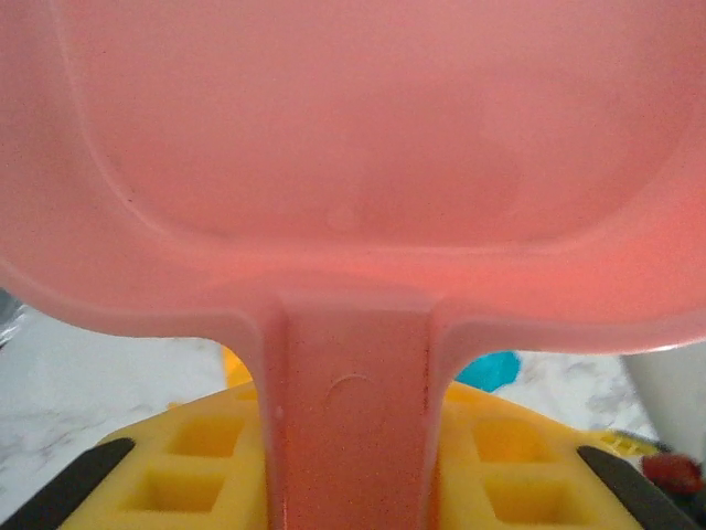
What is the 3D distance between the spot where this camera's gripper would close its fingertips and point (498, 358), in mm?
511

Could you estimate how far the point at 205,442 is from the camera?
7.5cm

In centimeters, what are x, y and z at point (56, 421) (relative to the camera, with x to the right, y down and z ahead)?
(-21.4, 11.5, 31.0)

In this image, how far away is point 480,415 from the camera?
76 mm

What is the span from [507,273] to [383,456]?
1.41 inches

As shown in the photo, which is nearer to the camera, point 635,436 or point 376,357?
point 376,357

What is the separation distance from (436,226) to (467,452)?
0.04m

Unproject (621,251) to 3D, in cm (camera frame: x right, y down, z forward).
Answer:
(4.5, -0.2, 7.1)

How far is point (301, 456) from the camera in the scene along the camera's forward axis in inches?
2.66

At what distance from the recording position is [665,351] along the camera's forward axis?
689mm

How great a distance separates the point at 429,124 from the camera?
0.08 m

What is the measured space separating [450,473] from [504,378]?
0.54 meters

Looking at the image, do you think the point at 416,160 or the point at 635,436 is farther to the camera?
the point at 635,436

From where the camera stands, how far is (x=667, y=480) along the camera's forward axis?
0.966 ft

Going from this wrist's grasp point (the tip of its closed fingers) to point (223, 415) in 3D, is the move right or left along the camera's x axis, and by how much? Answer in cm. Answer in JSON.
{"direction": "left", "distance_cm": 2.4}

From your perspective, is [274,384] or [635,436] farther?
[635,436]

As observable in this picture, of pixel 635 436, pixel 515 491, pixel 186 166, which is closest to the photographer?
pixel 515 491

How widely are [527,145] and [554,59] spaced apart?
1.4cm

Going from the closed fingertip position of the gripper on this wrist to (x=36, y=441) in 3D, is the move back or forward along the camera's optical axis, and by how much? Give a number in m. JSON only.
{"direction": "forward", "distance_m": 0.205}

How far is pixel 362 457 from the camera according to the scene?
0.218 ft

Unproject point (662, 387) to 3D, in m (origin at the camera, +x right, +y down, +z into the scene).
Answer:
(0.510, 0.203, 0.701)

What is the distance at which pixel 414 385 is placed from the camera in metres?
0.06

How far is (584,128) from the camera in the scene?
0.07 m

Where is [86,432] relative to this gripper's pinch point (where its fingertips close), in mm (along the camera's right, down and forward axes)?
(-197, 96, 221)

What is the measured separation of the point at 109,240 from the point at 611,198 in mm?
91

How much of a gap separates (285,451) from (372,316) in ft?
0.09

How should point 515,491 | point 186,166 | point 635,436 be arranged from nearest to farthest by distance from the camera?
point 515,491 < point 186,166 < point 635,436
